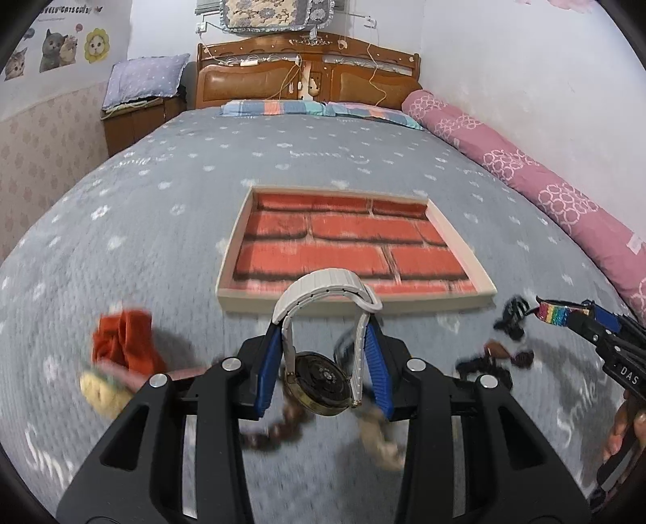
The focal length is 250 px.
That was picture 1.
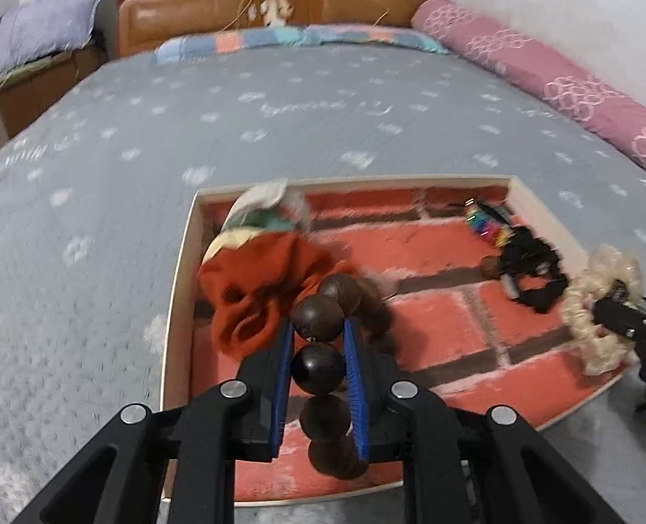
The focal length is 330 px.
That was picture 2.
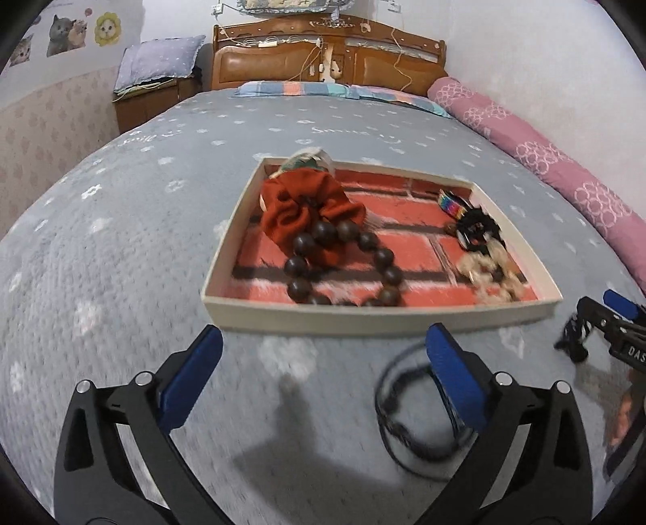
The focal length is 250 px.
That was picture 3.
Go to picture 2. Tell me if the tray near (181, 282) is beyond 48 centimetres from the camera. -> no
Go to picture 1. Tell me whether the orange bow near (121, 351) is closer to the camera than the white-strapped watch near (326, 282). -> no
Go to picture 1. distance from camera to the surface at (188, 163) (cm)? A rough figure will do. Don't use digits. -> fifty-eight centimetres
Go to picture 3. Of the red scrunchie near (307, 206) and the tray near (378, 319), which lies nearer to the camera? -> the tray
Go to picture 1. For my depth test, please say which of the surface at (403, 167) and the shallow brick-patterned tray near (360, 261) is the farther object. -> the surface at (403, 167)
